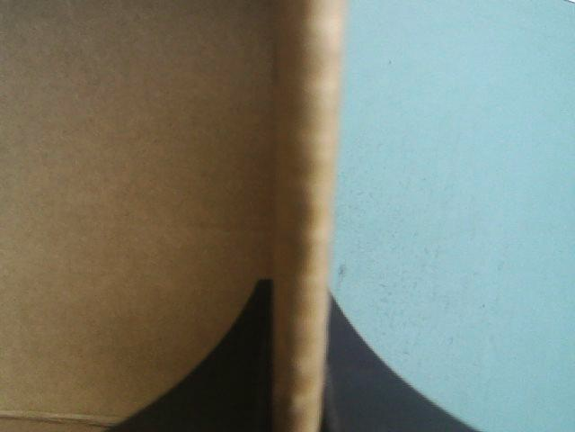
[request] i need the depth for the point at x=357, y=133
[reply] In camera coordinates, the point at x=357, y=133 has a depth of 42.1 cm.
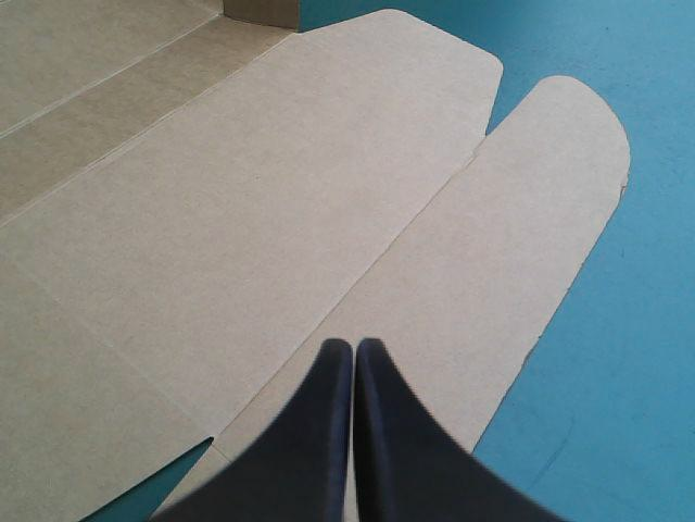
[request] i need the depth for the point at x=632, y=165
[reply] In camera coordinates, the point at x=632, y=165 has a depth of 37.8 cm.
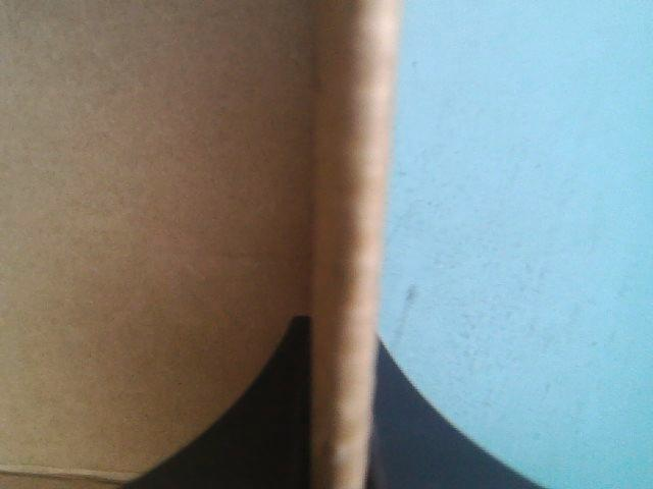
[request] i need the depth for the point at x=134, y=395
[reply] In camera coordinates, the point at x=134, y=395 has a depth of 16.0 cm.
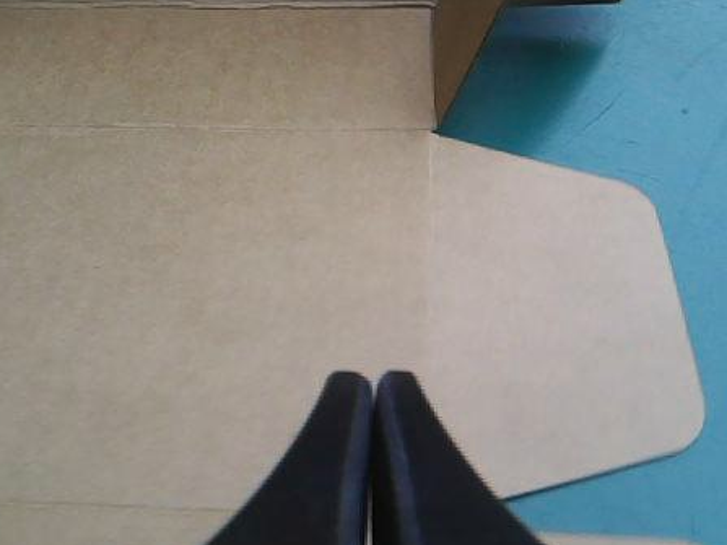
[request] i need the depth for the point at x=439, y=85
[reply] In camera coordinates, the point at x=439, y=85 has a depth of 39.0 cm.
